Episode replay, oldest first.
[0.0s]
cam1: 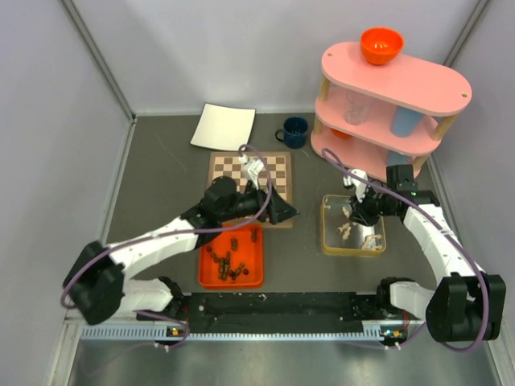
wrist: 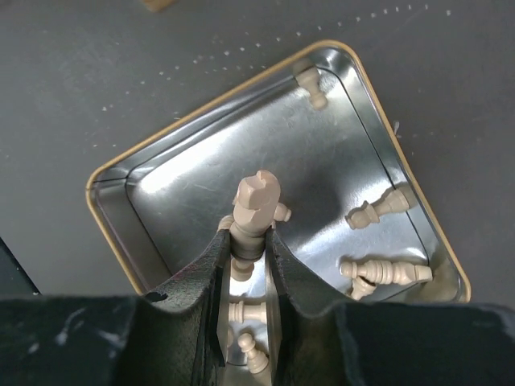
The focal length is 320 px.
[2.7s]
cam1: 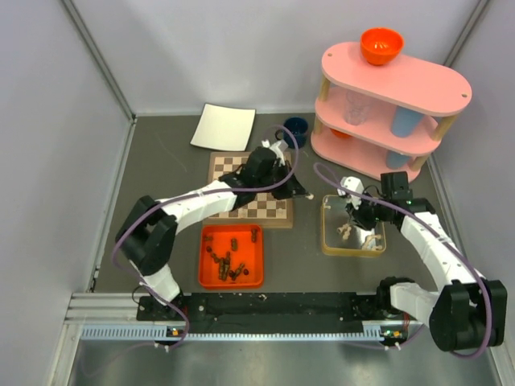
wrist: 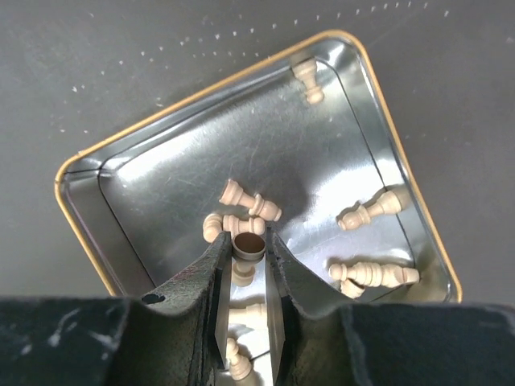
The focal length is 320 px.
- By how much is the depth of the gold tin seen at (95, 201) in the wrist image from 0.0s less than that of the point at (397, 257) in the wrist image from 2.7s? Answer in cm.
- 4.0 cm
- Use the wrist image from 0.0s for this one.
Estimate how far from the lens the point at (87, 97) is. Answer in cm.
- about 24.0 cm
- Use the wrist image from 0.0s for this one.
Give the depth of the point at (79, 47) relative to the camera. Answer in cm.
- about 23.6 cm
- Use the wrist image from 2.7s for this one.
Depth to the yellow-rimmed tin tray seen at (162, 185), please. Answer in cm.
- about 21.9 cm
